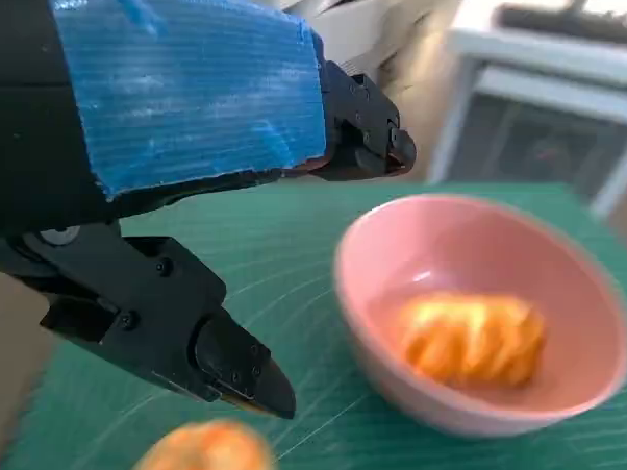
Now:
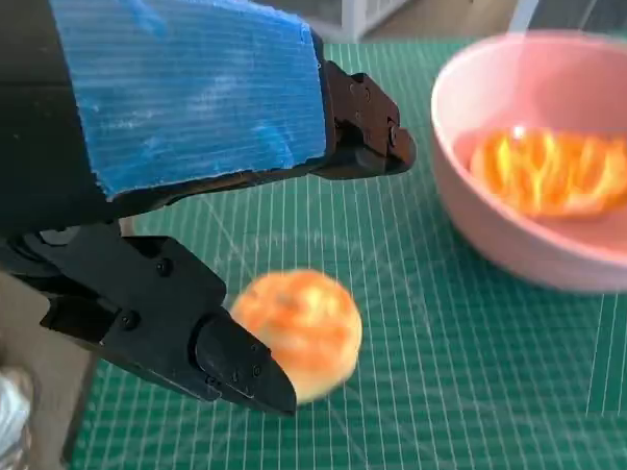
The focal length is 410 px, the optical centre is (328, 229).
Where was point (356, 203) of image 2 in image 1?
[278, 342]
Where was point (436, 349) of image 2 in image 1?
out of view
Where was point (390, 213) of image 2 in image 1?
[310, 352]
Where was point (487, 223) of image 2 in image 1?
[385, 377]
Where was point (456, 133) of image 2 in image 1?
[369, 280]
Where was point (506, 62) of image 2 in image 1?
[411, 219]
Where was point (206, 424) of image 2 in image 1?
out of view
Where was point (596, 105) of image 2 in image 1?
[489, 256]
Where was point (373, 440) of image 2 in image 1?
out of view
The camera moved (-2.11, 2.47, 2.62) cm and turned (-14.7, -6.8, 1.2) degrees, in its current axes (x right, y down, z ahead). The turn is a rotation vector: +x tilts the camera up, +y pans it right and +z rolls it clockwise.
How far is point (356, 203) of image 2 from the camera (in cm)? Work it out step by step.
Same point in image 1: (278, 342)
Lens distortion: small
With the camera's turn undone = (278, 342) rotated by (14.7, 6.8, -1.2) degrees = (329, 234)
Parallax in y = 234 - 203 = 31 px
Pixels from centre = 234 - 229 = 5 px
Depth = (focal length * move down - pixels from centre * move ahead) / parallax = (410 * 2.47 - 5 * 2.62) / 31 = (1012.7 - 13.1) / 31 = 999.6 / 31 = 32.2 cm
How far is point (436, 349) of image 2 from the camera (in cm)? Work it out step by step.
Same point in image 1: out of view, so can't triangulate
Estimated depth: about 25.7 cm
